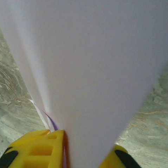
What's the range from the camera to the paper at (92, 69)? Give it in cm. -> The paper at (92, 69) sits about 7 cm away.
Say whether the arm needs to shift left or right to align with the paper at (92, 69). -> I'd say right.
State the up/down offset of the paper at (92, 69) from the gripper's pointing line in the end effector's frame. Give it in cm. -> Moving 5 cm up aligns it.
